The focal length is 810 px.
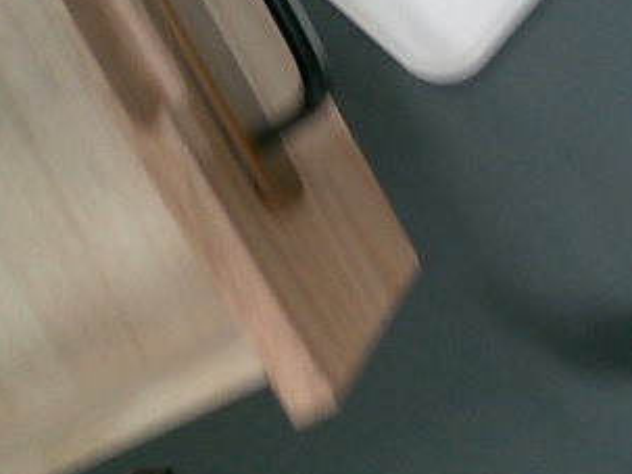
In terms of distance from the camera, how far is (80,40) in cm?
20.3

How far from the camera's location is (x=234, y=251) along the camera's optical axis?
21.9cm

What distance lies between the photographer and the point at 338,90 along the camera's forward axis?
523 millimetres

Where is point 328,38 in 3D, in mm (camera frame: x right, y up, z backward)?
(9, 127, -515)

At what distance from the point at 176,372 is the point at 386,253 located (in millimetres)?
88

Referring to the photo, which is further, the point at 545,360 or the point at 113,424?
the point at 545,360

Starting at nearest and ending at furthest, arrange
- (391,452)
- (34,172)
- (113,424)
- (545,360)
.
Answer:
(113,424), (34,172), (545,360), (391,452)

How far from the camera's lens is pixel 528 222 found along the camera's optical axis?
510mm

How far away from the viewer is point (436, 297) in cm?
54.4

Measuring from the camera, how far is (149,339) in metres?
0.337

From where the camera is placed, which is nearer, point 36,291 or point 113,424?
point 113,424

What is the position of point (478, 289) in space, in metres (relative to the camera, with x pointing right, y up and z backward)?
(0.110, -0.035, -0.534)

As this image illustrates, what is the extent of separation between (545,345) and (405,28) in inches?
9.04

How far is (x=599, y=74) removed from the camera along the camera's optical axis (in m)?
0.469

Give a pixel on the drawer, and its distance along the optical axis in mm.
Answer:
(28,124), 327 mm

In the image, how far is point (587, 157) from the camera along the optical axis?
48.6cm

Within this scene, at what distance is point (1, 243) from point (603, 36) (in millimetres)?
341

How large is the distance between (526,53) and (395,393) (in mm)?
255
